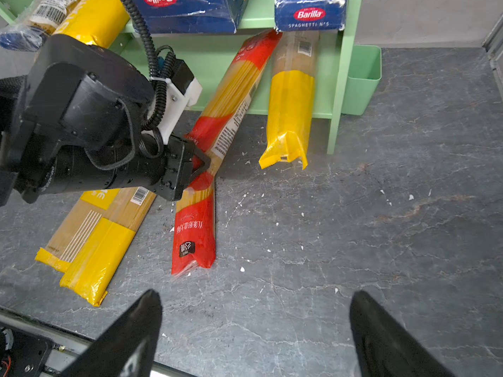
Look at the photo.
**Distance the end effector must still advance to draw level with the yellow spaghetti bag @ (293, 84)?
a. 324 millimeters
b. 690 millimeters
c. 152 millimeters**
a. 324 millimeters

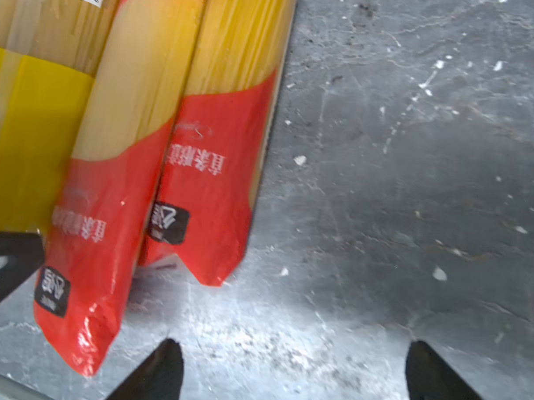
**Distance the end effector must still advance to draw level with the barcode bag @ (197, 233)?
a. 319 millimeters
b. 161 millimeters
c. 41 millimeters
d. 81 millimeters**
d. 81 millimeters

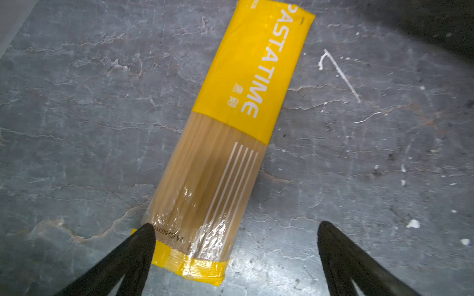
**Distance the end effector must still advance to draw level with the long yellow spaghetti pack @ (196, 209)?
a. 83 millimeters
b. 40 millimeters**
b. 40 millimeters

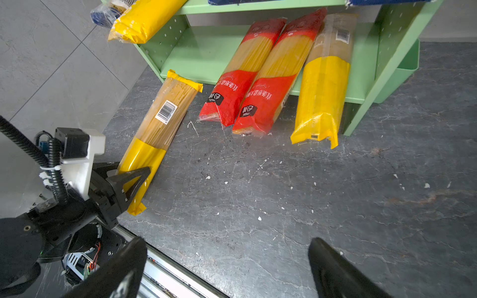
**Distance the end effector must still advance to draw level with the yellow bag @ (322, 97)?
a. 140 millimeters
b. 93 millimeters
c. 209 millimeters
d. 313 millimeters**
c. 209 millimeters

